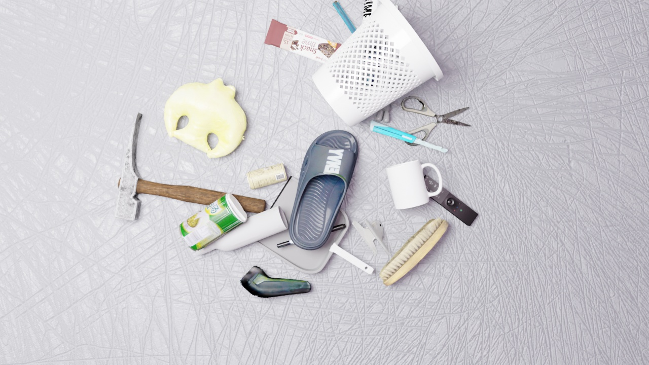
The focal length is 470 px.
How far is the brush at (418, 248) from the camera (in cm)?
101.1
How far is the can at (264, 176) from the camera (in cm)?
98.2
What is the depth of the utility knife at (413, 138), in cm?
101.4
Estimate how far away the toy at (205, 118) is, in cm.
95.3
